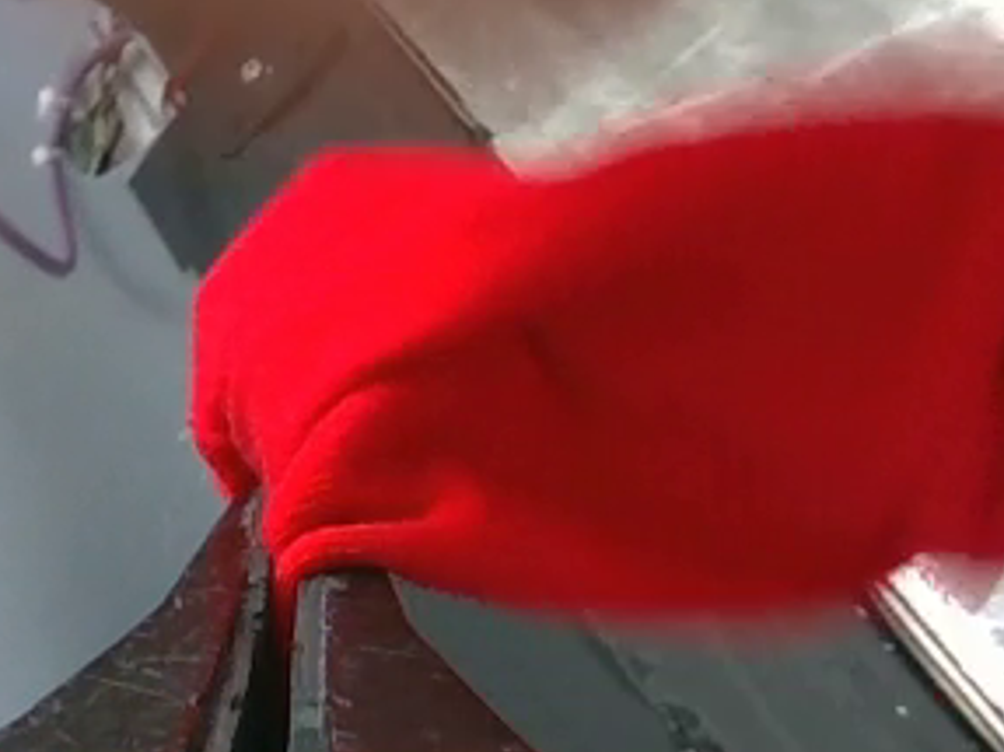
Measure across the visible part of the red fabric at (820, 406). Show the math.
Physical size ~ 5.8 cm
Endpoints: (804, 120), (831, 598)
Size in pixels = sqrt((831 - 804)**2 + (598 - 120)**2) = 479 px
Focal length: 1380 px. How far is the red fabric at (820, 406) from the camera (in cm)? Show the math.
Distance = focal length * physical size / size in pixels = 1380 * 5.8 / 479 = 16.7 cm
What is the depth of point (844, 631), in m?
0.361
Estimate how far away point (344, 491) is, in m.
0.129
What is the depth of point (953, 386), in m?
0.168
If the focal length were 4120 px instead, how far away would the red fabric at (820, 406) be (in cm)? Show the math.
Distance = focal length * physical size / size in pixels = 4120 * 5.8 / 479 = 49.9 cm
